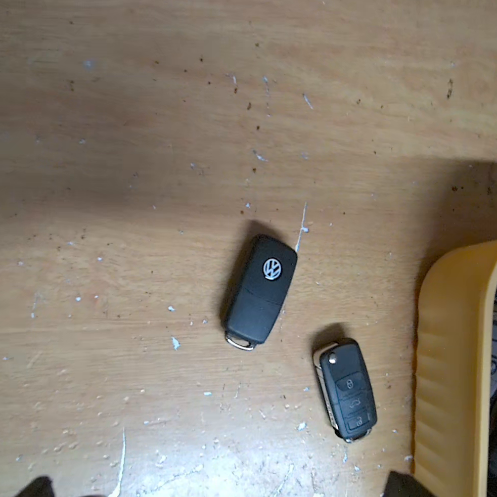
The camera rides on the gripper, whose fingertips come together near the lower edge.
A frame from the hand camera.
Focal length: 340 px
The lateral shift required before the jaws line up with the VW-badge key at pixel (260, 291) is 2.8 cm right.
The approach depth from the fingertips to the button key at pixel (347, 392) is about 11.9 cm.
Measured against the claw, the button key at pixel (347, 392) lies right.
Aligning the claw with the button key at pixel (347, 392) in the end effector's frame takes 9.0 cm right and 7.1 cm down.
